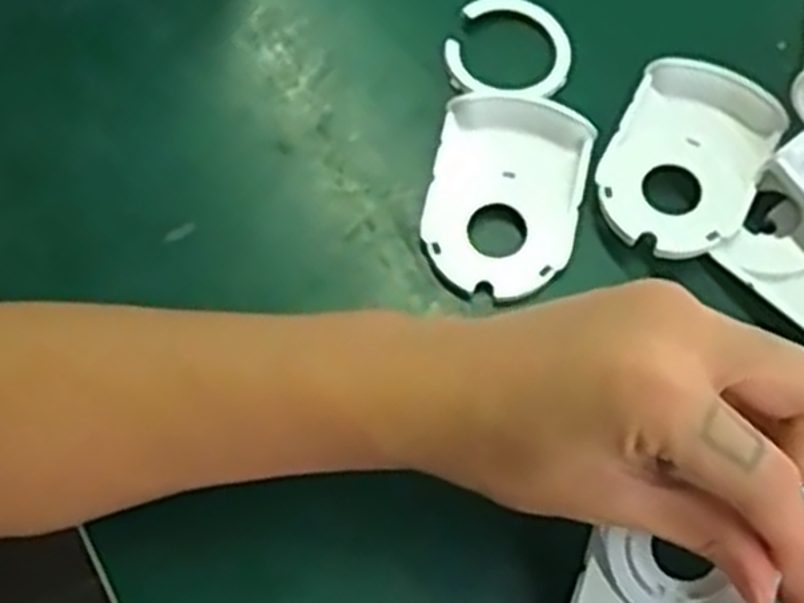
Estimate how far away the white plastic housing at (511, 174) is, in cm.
40.6
